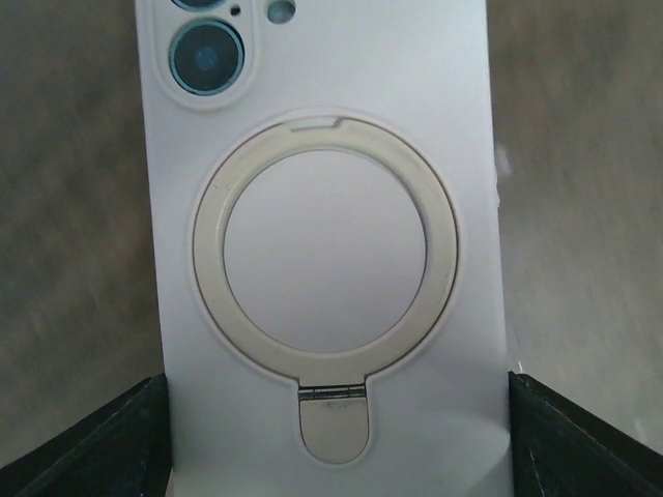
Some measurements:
the spot at pixel x=437, y=214 z-depth (m) ... 0.083
straight-line distance the spot at pixel x=402, y=353 to the spot at pixel x=50, y=363 (m) ... 0.097
which farther the spot at pixel x=402, y=353 or the spot at pixel x=69, y=320 ... spot at pixel x=69, y=320
d(the spot at pixel x=437, y=214, the spot at pixel x=535, y=246) (m) ... 0.045
farther object (the spot at pixel x=535, y=246 | the spot at pixel x=208, y=425) ... spot at pixel x=535, y=246
estimated depth of the spot at pixel x=50, y=363 (m) ... 0.110
